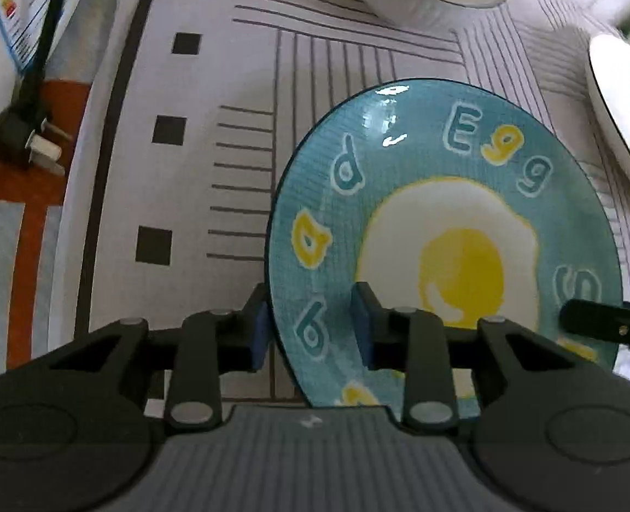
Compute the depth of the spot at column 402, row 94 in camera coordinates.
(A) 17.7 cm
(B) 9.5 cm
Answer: (A)
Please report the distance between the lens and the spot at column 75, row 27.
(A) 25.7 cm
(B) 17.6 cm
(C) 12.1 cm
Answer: (B)
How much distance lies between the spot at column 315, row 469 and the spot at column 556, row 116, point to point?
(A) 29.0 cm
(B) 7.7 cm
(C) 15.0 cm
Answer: (A)
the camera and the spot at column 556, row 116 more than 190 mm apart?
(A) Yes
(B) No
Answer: (A)
